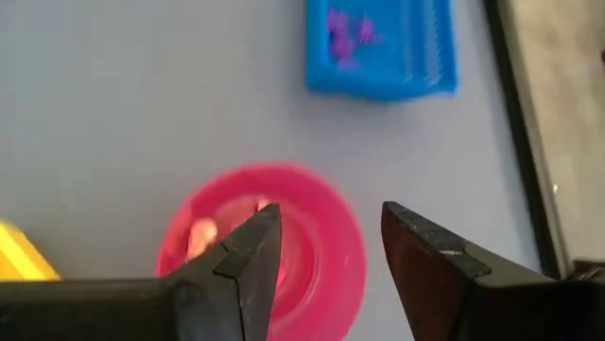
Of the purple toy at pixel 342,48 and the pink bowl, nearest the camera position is the pink bowl.
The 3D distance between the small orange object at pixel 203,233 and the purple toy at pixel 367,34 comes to 8.4in.
